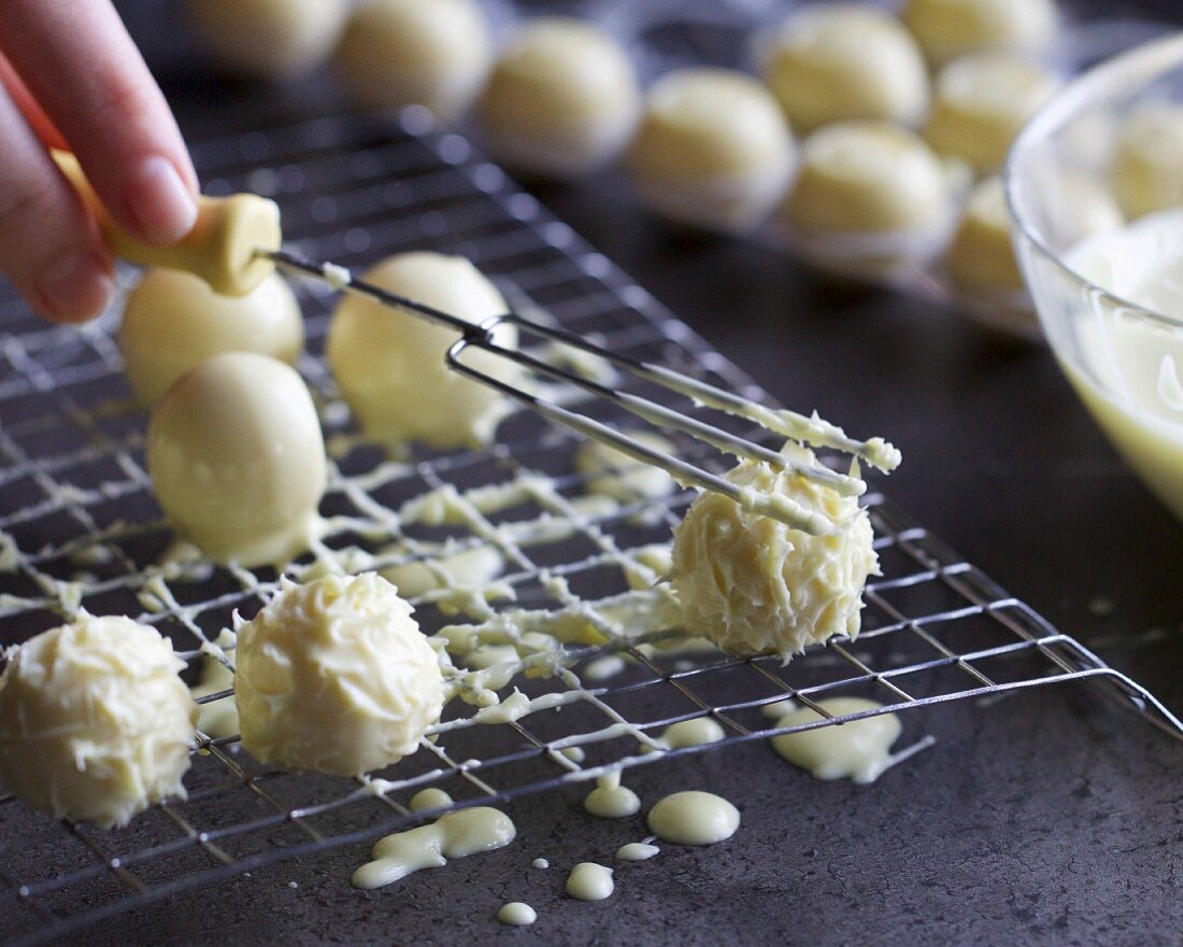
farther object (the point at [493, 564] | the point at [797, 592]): The point at [493, 564].
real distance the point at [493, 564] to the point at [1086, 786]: 101 mm.
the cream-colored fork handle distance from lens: 354 mm.
